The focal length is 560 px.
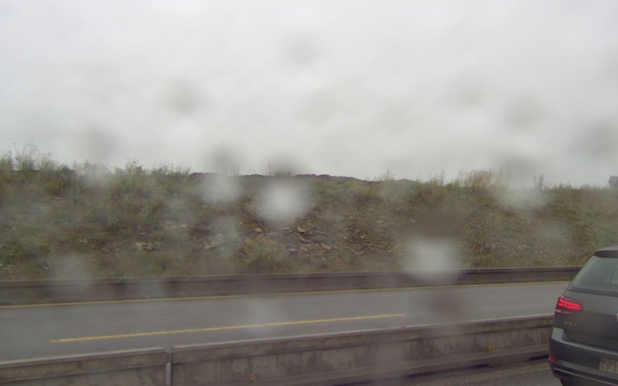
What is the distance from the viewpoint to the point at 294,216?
952 inches

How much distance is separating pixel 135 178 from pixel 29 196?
425cm

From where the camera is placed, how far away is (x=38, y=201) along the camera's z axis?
19.3m

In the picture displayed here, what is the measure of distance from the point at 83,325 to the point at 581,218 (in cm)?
3277

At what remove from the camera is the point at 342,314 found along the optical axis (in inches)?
375

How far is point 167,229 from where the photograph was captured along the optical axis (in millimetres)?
19946

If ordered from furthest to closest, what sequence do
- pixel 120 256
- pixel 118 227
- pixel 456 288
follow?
pixel 118 227 → pixel 120 256 → pixel 456 288

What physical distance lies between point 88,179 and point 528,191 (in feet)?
84.3

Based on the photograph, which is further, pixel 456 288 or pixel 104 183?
pixel 104 183

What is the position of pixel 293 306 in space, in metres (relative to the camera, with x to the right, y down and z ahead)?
(-0.29, 2.09, 10.50)

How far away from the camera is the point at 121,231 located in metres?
19.7

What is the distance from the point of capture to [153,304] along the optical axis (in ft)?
34.1

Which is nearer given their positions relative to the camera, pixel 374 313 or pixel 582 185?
pixel 374 313

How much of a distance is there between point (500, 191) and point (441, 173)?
209 inches

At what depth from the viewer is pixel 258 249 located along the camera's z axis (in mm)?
18934

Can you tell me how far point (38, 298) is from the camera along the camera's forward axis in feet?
35.2

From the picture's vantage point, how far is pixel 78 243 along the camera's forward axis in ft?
59.7

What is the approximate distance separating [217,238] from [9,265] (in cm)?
722

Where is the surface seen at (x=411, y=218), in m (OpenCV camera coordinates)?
(5.03, 1.20, 27.43)

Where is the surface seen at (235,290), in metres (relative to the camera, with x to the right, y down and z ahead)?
(-1.72, 2.18, 12.77)

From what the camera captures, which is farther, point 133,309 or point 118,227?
point 118,227

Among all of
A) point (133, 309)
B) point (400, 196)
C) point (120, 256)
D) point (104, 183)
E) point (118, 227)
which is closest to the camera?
point (133, 309)

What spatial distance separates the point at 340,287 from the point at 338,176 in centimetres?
1615
